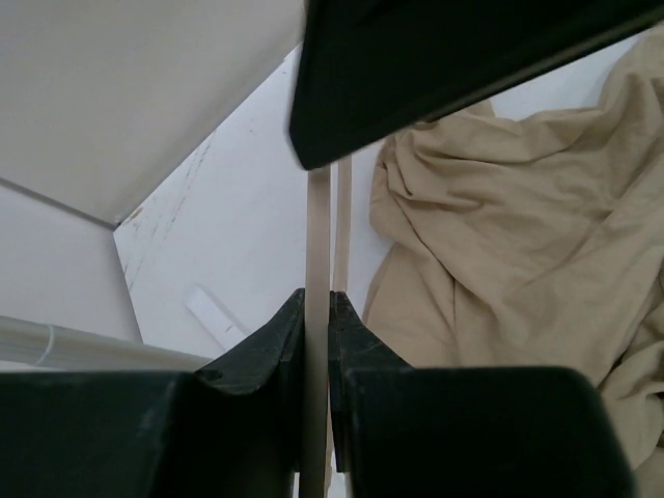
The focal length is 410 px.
3D distance between the surface at x=154, y=17 and the surface at x=514, y=209	48.6 cm
3D distance between the surface at x=429, y=60 and the surface at x=21, y=239	60.8 cm
3D distance between the surface at x=607, y=110 and the surface at x=641, y=346	19.6 cm
camera depth of the surface at x=514, y=209	35.4 cm
sensor-to-surface at x=283, y=374 distance	7.5 cm
depth at the surface at x=154, y=17	50.3 cm
